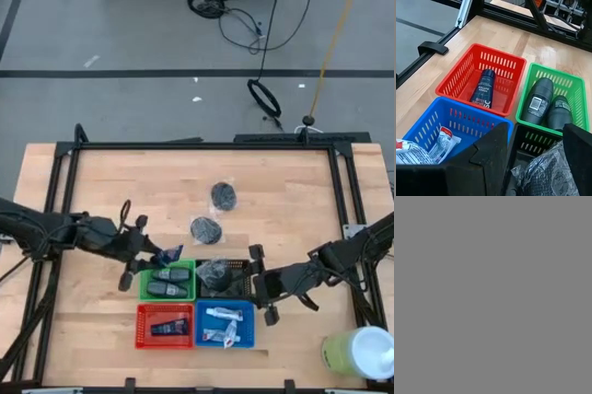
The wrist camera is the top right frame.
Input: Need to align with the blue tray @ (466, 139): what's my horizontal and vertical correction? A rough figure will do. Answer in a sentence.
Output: The alignment correction needed for the blue tray @ (466, 139) in the end effector's frame is 9 cm left and 10 cm down.
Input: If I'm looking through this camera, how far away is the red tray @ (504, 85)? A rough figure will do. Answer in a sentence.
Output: The camera sees the red tray @ (504, 85) at a depth of 37 cm.
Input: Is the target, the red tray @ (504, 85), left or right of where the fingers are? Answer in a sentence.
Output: With the gripper as reference, the red tray @ (504, 85) sits to the left.
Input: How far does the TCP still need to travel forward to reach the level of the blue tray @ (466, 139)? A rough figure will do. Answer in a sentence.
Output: The fingertips would come level with the blue tray @ (466, 139) after a forward move of 13 cm.
